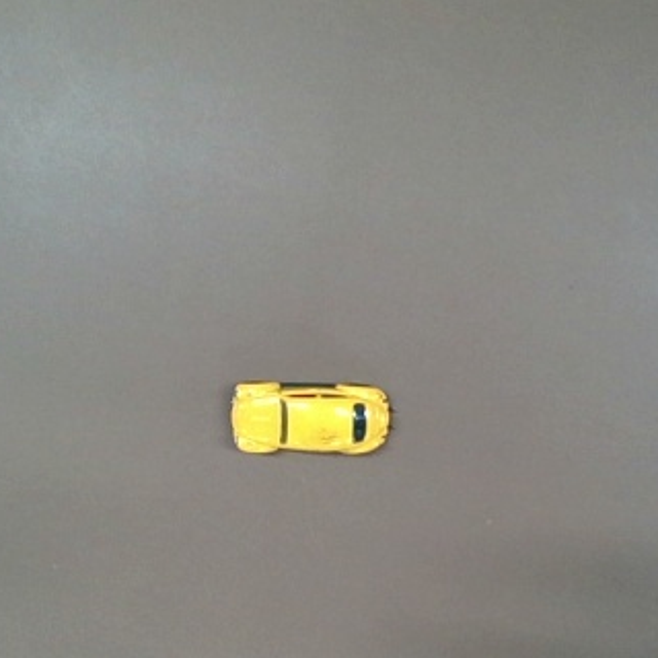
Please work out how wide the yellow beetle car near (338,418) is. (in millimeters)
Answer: 46mm
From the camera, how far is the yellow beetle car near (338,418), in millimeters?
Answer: 520mm
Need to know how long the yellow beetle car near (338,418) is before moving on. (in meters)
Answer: 0.103m
